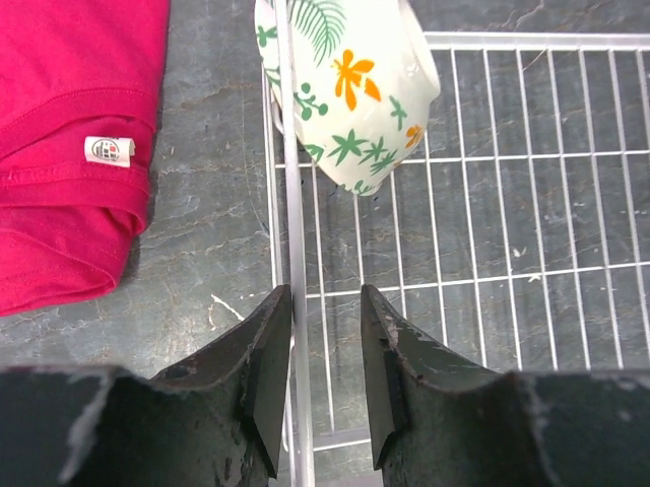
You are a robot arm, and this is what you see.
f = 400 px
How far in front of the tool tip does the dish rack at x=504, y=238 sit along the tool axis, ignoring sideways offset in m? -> The along-axis distance from the fingertips to the dish rack works out to 0.126 meters.
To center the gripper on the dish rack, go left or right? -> To reach the dish rack, the hand has to go right.
